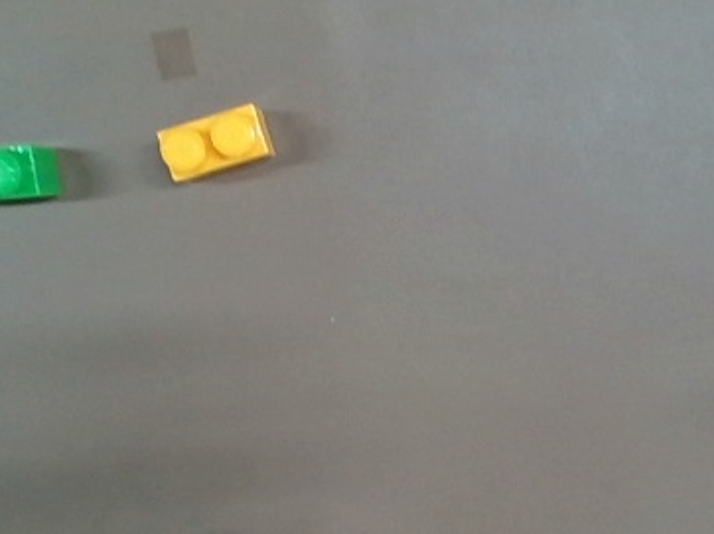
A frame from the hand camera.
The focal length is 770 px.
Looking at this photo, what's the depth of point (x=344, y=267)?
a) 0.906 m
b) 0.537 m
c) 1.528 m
b
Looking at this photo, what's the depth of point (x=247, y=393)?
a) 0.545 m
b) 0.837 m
a
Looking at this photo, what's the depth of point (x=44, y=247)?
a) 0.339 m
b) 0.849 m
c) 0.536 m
c
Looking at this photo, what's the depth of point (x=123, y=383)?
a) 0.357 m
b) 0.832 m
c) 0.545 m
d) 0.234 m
c
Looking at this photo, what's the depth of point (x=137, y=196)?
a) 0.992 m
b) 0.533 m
b
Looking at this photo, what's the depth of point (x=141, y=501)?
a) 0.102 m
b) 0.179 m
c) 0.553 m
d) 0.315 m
c
